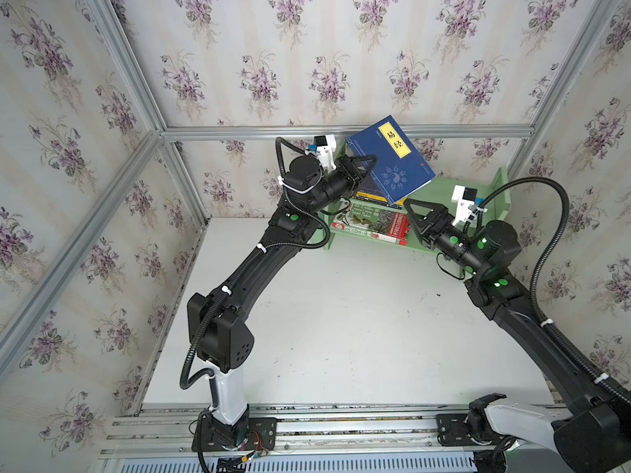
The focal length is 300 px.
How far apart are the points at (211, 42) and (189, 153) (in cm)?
39.5
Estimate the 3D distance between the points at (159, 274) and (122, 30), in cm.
67.5
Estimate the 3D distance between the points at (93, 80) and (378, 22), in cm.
72.9
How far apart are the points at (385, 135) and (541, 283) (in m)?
0.72
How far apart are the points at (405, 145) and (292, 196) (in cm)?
30.9
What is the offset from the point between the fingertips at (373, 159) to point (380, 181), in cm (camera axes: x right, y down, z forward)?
1.4, 5.3, -1.3
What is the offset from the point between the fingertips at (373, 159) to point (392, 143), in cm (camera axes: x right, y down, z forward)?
4.4, -4.1, 1.2
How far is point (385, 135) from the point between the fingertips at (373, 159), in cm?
7.1
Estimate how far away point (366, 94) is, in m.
0.94
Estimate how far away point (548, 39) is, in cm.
81.8
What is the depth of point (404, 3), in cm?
77.8
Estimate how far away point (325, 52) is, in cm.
86.2
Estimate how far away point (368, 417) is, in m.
0.78
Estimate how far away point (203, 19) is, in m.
0.80
